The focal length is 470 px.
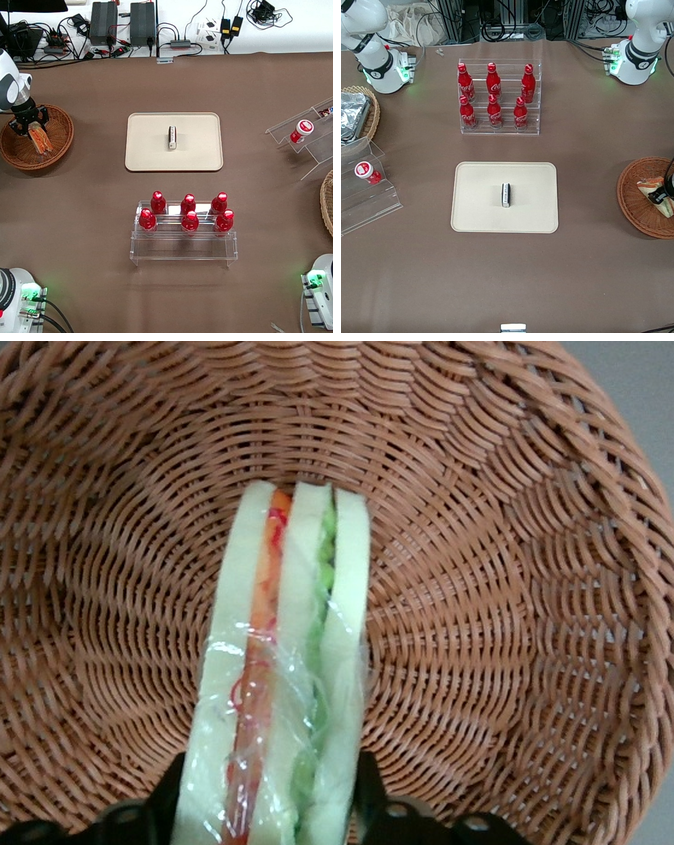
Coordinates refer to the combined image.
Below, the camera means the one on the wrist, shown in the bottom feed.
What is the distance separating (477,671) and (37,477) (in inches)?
7.80

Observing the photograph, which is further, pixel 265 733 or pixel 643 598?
pixel 643 598

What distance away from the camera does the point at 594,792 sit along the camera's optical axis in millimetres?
180

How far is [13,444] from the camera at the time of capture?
0.167 metres

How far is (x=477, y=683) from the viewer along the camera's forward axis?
21.1 centimetres

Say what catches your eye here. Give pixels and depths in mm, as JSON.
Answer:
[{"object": "sandwich", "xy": [292, 644], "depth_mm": 143}]

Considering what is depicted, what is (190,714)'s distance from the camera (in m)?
0.222

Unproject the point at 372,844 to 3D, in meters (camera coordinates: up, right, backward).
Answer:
(-0.053, 0.007, -0.098)

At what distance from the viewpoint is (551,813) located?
193 mm

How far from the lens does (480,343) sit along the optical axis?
14.3 centimetres

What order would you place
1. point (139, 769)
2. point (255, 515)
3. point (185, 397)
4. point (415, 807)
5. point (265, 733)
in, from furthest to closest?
1. point (139, 769)
2. point (185, 397)
3. point (255, 515)
4. point (265, 733)
5. point (415, 807)

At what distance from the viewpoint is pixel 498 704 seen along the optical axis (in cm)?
21.4

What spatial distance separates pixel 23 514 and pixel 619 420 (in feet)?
0.719

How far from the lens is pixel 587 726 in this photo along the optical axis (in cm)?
18.6

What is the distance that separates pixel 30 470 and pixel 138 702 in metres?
0.112

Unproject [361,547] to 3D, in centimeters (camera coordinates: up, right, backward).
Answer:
(1.6, 0.8, -16.3)

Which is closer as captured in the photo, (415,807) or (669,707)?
(415,807)

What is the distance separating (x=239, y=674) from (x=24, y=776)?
144mm
